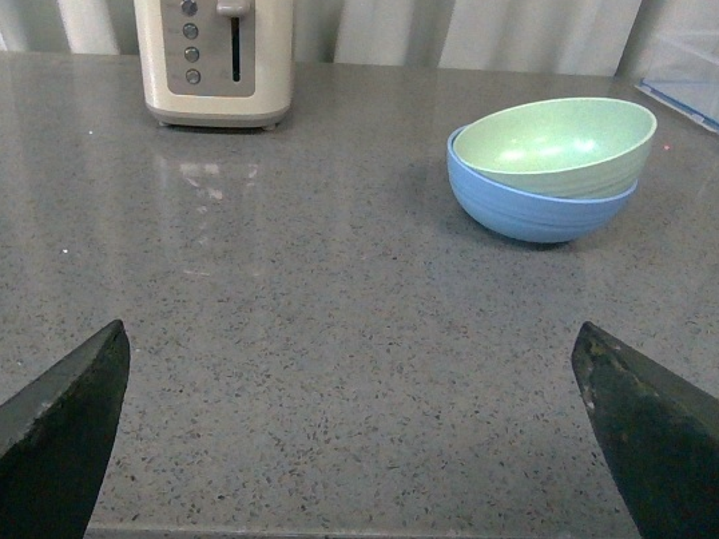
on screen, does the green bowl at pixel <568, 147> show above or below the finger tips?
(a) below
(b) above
b
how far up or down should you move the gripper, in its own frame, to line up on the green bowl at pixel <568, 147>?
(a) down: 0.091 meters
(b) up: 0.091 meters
a
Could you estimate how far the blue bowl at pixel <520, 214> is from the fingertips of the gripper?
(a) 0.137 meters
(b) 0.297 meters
b
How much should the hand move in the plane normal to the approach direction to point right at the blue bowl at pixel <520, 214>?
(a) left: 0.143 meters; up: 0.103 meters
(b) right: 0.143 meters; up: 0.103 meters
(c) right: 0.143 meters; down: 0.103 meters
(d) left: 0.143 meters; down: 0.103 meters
c
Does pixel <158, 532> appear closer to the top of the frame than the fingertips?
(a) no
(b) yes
a
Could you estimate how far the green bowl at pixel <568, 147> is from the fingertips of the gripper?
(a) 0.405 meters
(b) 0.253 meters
a
